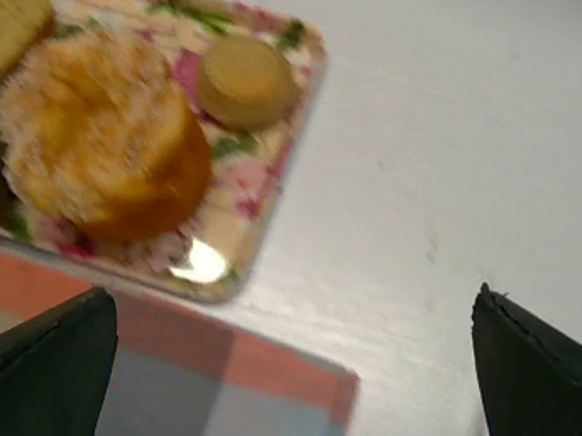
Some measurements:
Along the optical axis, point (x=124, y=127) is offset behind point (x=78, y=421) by 25.6 cm.
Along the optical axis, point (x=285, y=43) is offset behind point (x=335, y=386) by 7.8 cm.
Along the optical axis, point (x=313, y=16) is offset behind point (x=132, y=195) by 12.1 cm.
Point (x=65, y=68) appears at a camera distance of 40.1 cm.
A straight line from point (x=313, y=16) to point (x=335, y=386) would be 27.2 cm long.
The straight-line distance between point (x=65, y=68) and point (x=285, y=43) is 15.8 cm.
